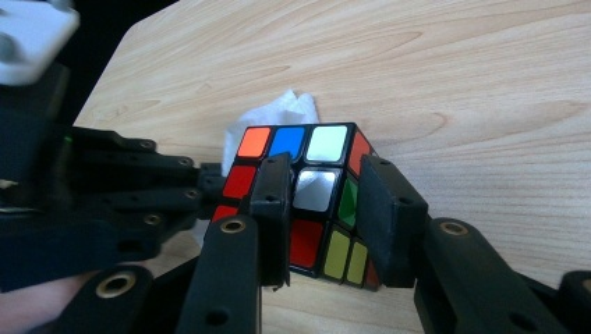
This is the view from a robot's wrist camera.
Work out how far the wipe at <271, 114> is from the cube at <314, 188>. Roughly is fine. Answer in a sentence. The distance of the wipe at <271, 114> from the cube at <314, 188> is about 5 inches.
Does pixel <215, 304> fall at a range of less than 3.3 inches from the camera? Yes or no? Yes.
Which of the cube at <314, 188> and the wipe at <271, 114> is at the front, depth-wise? Answer in a sentence. In this photo, of the cube at <314, 188> and the wipe at <271, 114>, the one closer to the camera is the cube.
What's the distance to pixel <240, 110> from the camera position? Roughly is fine. Answer in a sentence. The camera is separated from pixel <240, 110> by 10 inches.
does the camera sit more than 13 inches from pixel <351, 61>
Yes or no? No.
How far is pixel <218, 131> from where the picture was taken? Roughly is fine. Answer in a sentence. From where the picture was taken, pixel <218, 131> is about 10 inches away.
